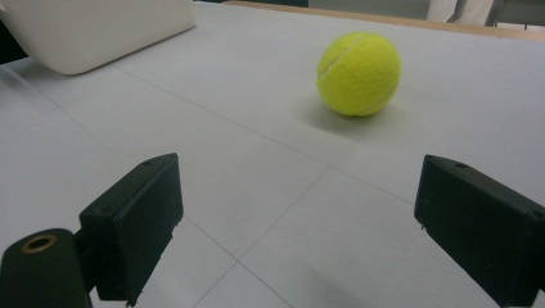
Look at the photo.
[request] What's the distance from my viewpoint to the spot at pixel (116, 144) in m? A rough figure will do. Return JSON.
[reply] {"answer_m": 0.25}
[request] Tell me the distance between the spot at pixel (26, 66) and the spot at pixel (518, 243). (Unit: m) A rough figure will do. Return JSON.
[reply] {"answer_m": 0.58}
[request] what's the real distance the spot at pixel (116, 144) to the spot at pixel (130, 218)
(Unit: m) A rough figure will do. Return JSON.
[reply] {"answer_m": 0.22}
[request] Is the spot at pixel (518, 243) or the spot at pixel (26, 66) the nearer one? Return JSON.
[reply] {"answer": "spot at pixel (518, 243)"}
